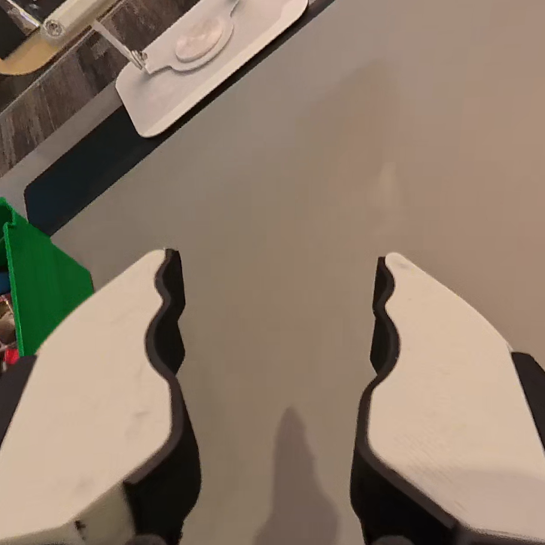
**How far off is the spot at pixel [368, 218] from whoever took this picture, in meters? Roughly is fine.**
The depth is 0.34 m.

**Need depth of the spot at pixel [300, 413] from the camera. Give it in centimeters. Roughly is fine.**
Estimated at 30 cm.

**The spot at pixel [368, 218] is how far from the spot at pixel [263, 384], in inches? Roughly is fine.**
~5 in

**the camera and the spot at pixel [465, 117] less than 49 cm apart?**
yes

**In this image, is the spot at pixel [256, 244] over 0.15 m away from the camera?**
yes

